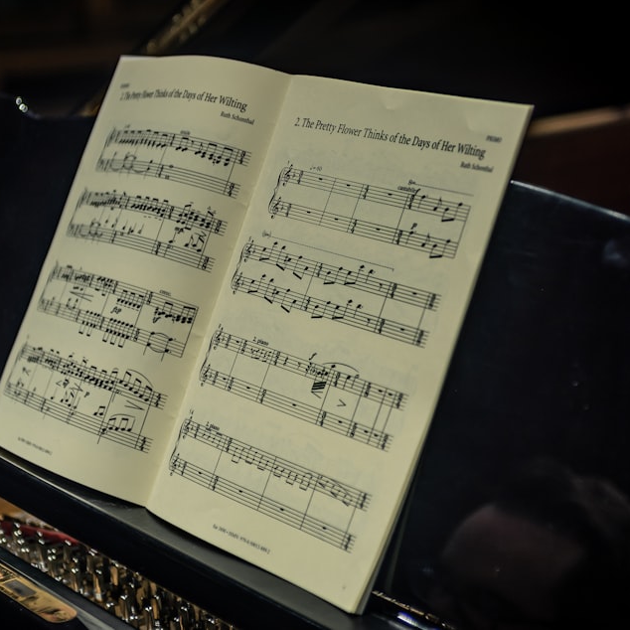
What is the distance between the camera and the open sheet music book, in m? Answer: About 0.969 m.
